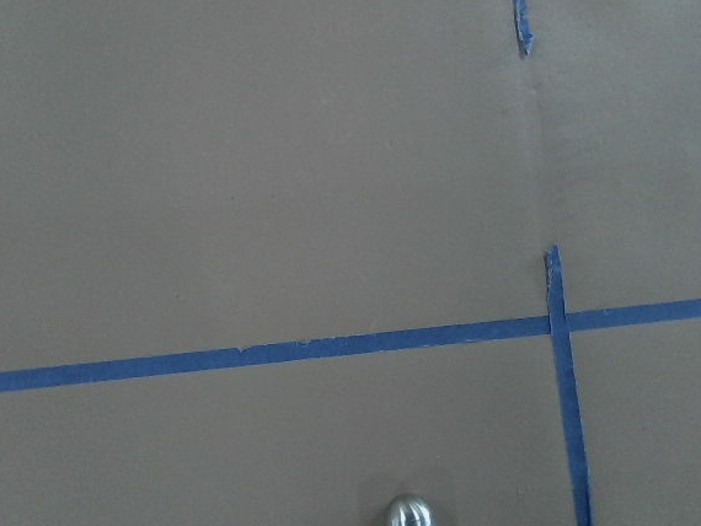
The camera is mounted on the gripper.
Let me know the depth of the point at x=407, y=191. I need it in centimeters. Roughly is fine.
It's roughly 31 cm from the lens.
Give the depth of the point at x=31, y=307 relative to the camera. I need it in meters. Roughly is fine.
It's 0.29 m away.
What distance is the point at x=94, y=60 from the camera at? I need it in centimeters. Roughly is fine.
About 30 cm.
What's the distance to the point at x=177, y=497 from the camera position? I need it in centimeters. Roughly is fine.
Its depth is about 28 cm.
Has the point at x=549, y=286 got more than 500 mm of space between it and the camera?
no
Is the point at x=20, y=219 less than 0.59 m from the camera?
yes
